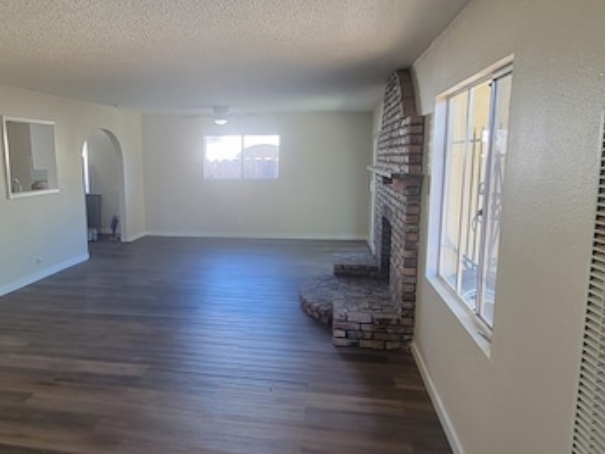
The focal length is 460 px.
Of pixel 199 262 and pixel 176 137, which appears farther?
pixel 176 137

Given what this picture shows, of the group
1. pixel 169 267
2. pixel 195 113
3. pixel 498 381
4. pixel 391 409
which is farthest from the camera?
pixel 195 113

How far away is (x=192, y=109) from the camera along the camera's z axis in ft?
24.7

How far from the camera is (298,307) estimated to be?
471 cm

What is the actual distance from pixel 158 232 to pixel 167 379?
590cm

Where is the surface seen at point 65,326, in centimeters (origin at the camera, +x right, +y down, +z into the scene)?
(-219, 92, 396)

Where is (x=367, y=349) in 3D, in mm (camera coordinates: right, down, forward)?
(484, 987, 3831)

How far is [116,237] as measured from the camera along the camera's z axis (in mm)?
8103

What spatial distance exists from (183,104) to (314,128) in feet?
8.30

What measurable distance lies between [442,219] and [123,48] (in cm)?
255

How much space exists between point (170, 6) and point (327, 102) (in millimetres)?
4796

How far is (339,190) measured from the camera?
841 centimetres

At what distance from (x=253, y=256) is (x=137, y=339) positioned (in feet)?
10.8

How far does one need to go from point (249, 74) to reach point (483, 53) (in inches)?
99.8

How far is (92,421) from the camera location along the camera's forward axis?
2556 mm

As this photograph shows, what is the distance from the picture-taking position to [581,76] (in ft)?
4.61

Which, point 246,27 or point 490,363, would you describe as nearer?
point 490,363

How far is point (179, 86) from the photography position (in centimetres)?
493

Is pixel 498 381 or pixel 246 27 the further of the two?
pixel 246 27

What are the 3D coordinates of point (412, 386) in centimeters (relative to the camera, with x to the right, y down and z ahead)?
(71, 108, 327)

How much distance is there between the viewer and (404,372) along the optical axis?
3487mm

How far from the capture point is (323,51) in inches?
135

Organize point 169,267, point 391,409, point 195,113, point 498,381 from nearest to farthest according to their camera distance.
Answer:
point 498,381, point 391,409, point 169,267, point 195,113
